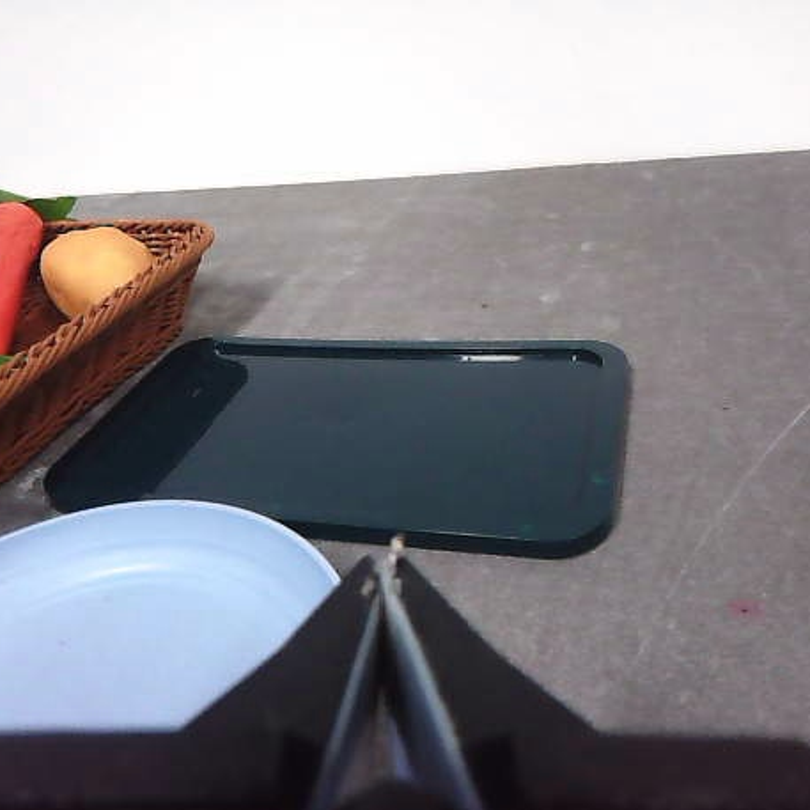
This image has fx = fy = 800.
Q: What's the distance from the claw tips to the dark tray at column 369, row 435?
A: 260 mm
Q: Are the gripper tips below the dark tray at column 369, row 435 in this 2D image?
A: yes
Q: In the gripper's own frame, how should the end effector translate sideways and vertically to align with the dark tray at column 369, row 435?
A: 7 mm to the left / 72 mm down
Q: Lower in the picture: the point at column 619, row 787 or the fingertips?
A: the point at column 619, row 787
